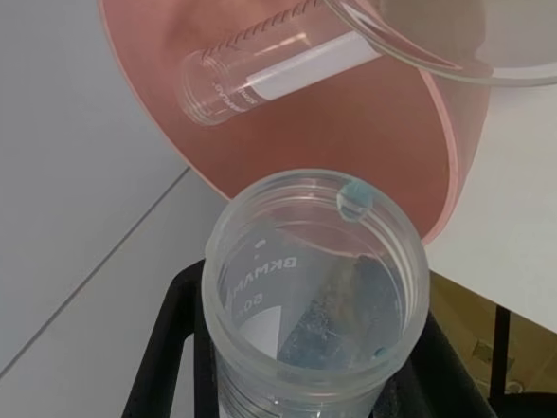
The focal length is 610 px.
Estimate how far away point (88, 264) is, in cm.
39.3
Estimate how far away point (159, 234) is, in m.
0.441
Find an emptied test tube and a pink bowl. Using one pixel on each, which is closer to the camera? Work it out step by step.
Emptied test tube: pixel (302, 46), depth ≈ 21.5 cm
Pink bowl: pixel (382, 124), depth ≈ 26.1 cm
Depths: 21.5 < 26.1
Closer to the camera: emptied test tube
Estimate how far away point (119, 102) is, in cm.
34.7
